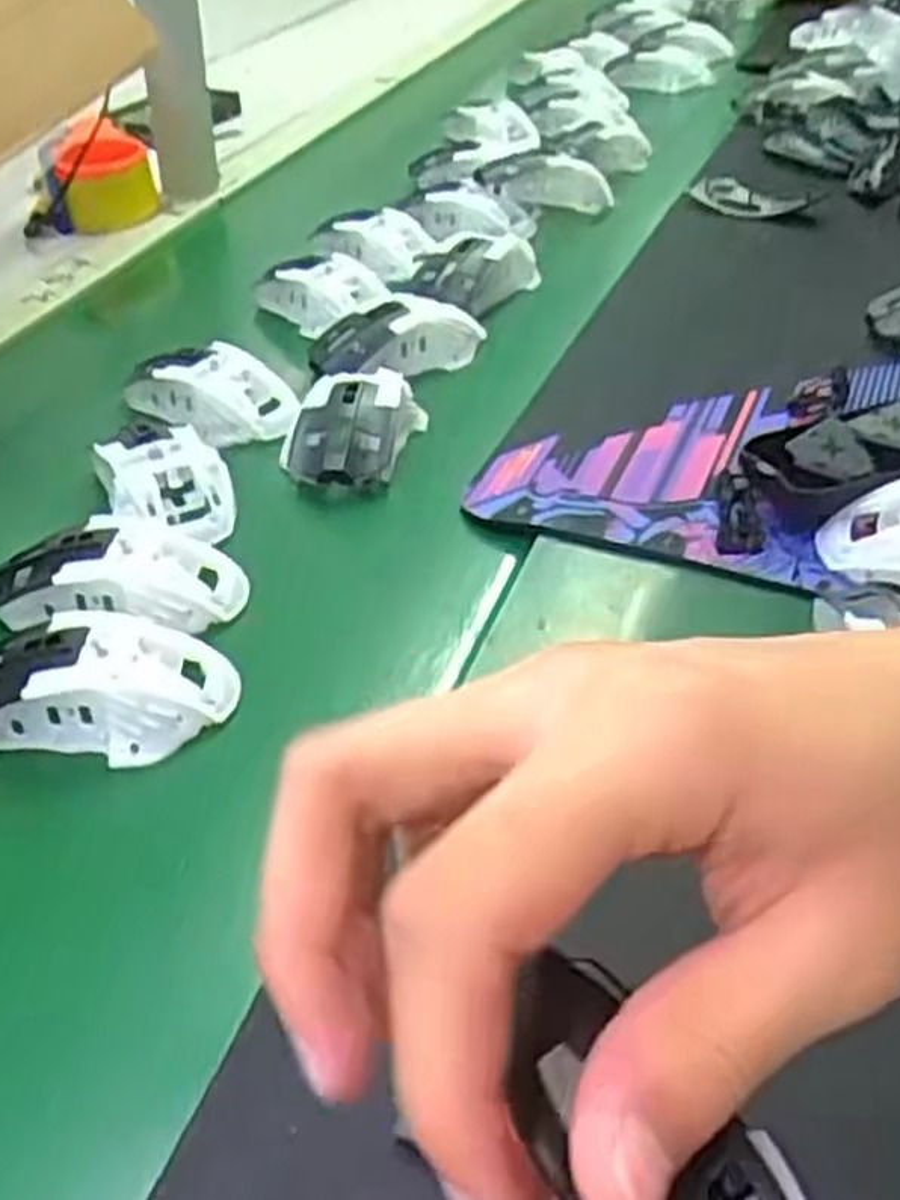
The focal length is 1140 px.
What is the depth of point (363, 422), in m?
0.595
